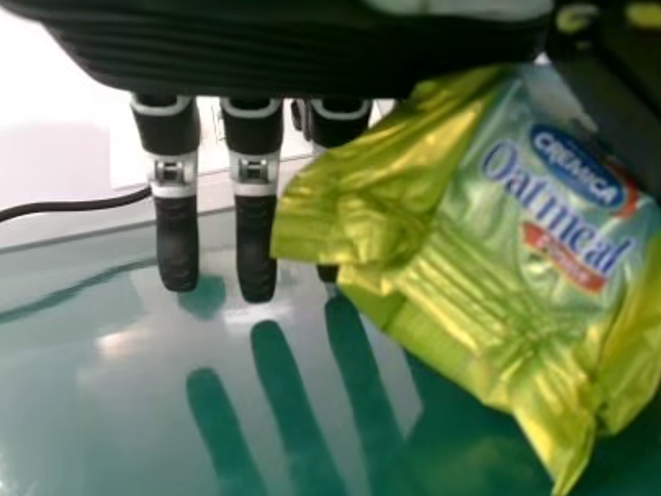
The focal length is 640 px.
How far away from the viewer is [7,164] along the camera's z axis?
433 mm

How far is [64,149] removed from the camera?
0.436 m

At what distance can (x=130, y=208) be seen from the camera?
1.278 feet

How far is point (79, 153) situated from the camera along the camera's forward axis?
431 mm

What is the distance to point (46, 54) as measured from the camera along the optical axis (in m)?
0.456

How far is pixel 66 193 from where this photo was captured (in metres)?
0.410

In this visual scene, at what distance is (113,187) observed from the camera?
40.5 centimetres

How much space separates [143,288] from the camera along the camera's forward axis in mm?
317
